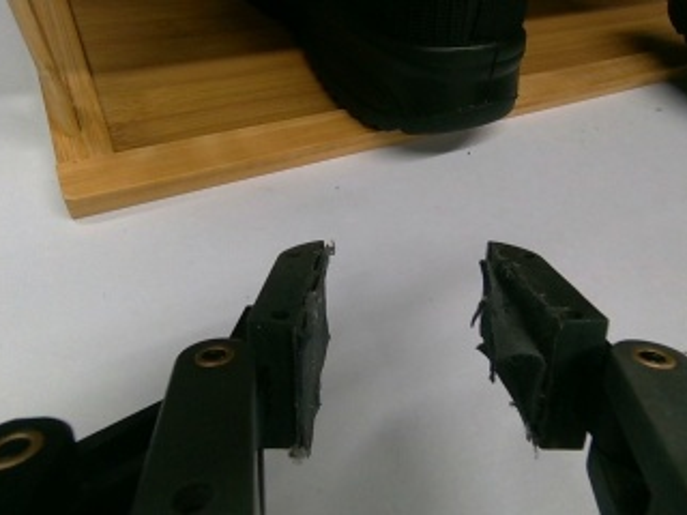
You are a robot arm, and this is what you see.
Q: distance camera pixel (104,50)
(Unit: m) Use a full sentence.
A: Along the camera's viewing axis, pixel (104,50) is 0.231 m out.
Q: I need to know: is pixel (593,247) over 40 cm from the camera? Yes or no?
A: no
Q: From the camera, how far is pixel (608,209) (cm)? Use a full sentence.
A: Pixel (608,209) is at a depth of 21.4 cm.
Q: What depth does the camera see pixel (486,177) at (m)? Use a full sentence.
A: From the lens, pixel (486,177) is about 0.217 m away.
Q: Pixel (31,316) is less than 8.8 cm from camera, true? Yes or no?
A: no
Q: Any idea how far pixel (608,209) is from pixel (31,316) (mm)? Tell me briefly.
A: Straight-line distance, pixel (608,209) to pixel (31,316): 236 mm.
